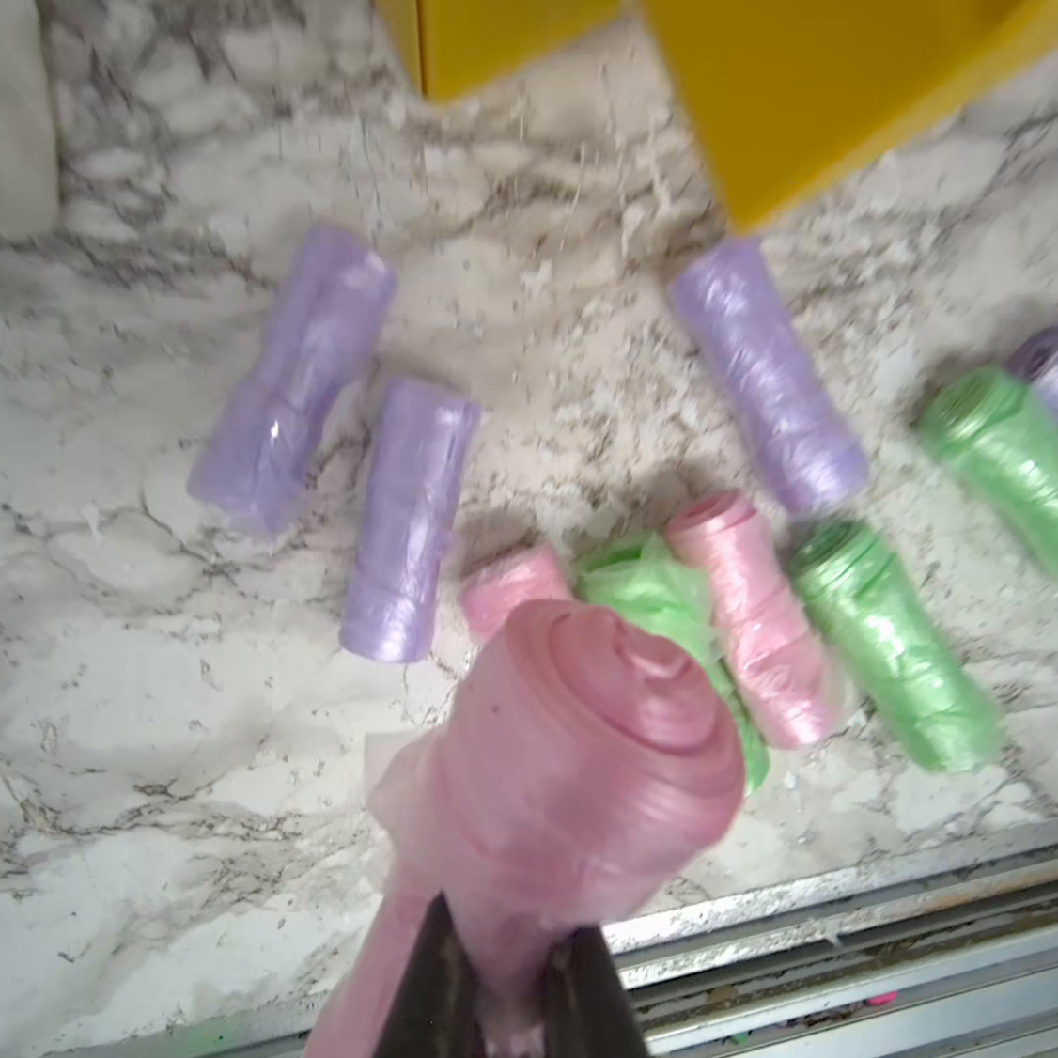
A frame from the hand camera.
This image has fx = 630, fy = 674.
Going from the top of the image toward the bottom, which do you get to later: the pink roll at (785, 676) or the purple roll at (804, 448)?
A) the pink roll
B) the purple roll
Answer:
A
To retreat from the pink roll at (785, 676), should a gripper at the image's centre head right or left in the picture?
A) right
B) left
Answer:
B
